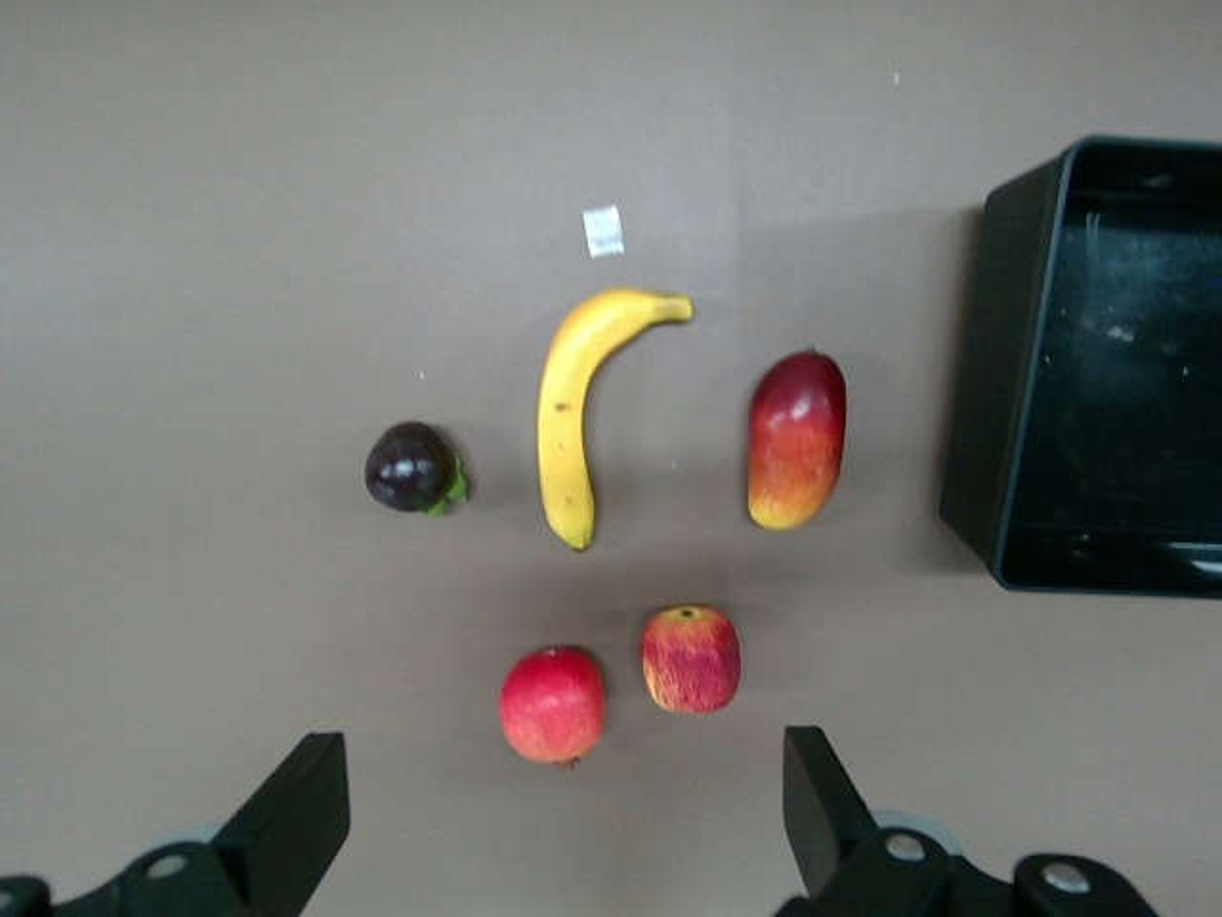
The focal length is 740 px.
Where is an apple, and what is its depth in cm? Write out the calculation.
Position in the image: (690, 660)
Endpoints: (691, 606), (691, 713)
Size in pixels = 713 − 606 = 107 px
Physical size ≈ 7.2 cm
Distance = focal length × physical size ÷ size in pixels = 740 × 7.2 ÷ 107 = 49.8 cm
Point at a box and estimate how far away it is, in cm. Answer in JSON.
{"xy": [976, 383], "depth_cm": 47.2}
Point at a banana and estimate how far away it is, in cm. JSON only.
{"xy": [573, 411], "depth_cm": 49.7}
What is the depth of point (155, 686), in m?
0.587
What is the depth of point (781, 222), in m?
0.498
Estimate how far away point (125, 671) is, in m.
0.586
